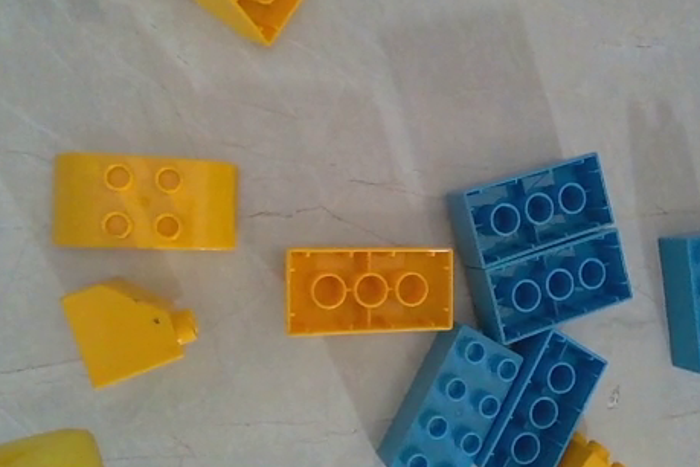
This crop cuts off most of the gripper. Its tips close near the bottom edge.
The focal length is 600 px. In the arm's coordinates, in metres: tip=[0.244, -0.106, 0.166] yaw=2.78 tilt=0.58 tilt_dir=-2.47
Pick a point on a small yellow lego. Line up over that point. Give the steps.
Small yellow lego: pixel (128, 331)
Where the gripper would land: (277, 338)
Error right in the image ≈ -0.050 m
Error up in the image ≈ 0.009 m
Image right, in the arm's axes = (cos(yaw), sin(yaw)) = (cos(2.78), sin(2.78)) = (-0.935, 0.354)
Image up, in the arm's axes = (-sin(yaw), cos(yaw)) = (-0.354, -0.935)
Move = error right × image right + error up × image up = -0.050 × (-0.935, 0.354) + 0.009 × (-0.354, -0.935) = (0.044, -0.026) m
Goal = tip + move = (0.244, -0.106) + (0.044, -0.026) = (0.288, -0.132) m
Distance to move = √(0.044² + (-0.026)²) = 0.051 m
Already lined up (within 0.02 m)? 0.051 ≥ 0.02, so no
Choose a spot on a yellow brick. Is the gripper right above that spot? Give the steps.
Yellow brick: pixel (147, 202)
Where the gripper would land: (277, 338)
Error right in the image ≈ -0.046 m
Error up in the image ≈ 0.051 m
Image right, in the arm's axes = (cos(yaw), sin(yaw)) = (cos(2.78), sin(2.78)) = (-0.935, 0.354)
Image up, in the arm's axes = (-sin(yaw), cos(yaw)) = (-0.354, -0.935)
Move = error right × image right + error up × image up = -0.046 × (-0.935, 0.354) + 0.051 × (-0.354, -0.935) = (0.025, -0.064) m
Goal = tip + move = (0.244, -0.106) + (0.025, -0.064) = (0.269, -0.170) m
Distance to move = √(0.025² + (-0.064)²) = 0.069 m
Lined up (within 0.02 m)? 0.069 ≥ 0.02, so no
